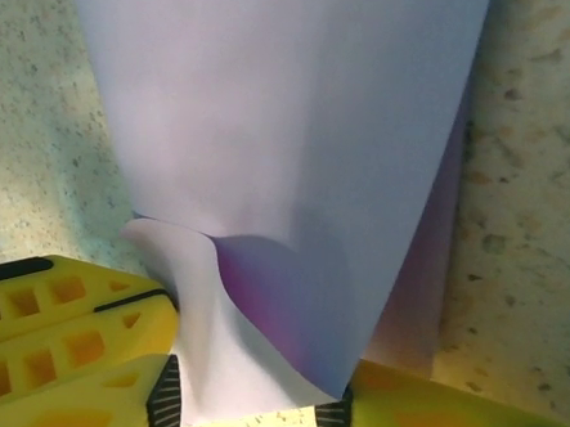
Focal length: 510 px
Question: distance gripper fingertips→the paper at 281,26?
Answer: 6.3 centimetres

